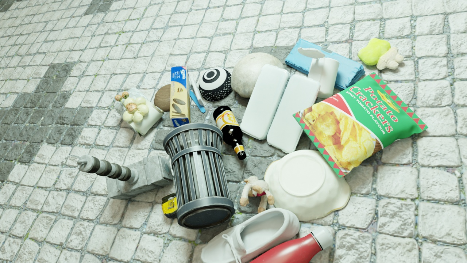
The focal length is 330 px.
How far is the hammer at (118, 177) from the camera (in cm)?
85.0
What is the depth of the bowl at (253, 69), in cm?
102.2
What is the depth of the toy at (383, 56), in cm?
93.7
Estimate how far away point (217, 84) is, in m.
1.057
